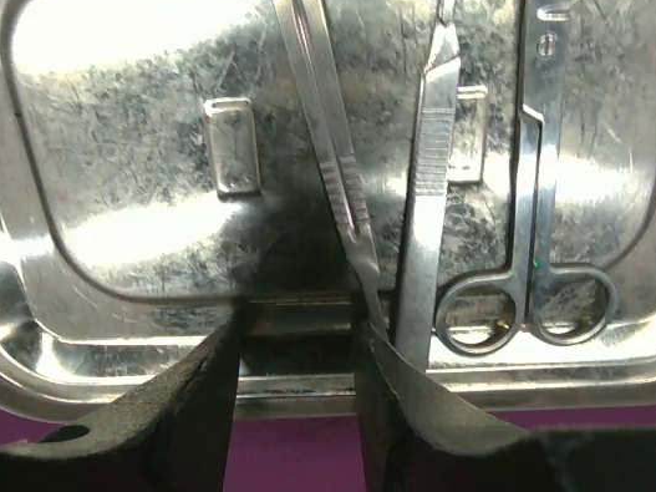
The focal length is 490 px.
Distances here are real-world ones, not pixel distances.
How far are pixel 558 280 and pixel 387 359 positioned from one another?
64 mm

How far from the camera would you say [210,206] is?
5.24 inches

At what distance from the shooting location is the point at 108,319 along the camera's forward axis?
14.7cm

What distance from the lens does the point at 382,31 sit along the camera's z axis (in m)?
0.12

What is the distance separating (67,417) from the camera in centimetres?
15.4

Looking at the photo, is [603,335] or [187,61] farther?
[603,335]

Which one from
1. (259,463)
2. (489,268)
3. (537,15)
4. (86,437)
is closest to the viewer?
(86,437)

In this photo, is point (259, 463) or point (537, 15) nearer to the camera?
point (537, 15)

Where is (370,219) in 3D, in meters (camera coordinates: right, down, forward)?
(0.012, -0.007, 0.134)

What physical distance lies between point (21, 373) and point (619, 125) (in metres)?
0.19

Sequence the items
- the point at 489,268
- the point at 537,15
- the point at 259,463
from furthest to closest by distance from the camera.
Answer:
the point at 259,463
the point at 489,268
the point at 537,15

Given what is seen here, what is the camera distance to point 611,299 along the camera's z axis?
0.469ft

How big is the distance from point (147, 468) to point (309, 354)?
89 millimetres

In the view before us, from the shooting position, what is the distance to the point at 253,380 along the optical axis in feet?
0.50

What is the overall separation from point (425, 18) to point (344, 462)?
0.14m

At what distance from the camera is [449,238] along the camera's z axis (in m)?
0.14

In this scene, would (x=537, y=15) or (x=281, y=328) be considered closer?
(x=537, y=15)

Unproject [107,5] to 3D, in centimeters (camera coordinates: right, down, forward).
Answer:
(-5.3, -5.8, 11.5)

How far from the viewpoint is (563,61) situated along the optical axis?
11.8 cm

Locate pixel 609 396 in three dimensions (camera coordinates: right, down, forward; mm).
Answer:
(89, 48, 152)

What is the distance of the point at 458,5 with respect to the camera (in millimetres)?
114

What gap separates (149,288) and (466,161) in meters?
0.10

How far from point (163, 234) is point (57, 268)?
0.04 m
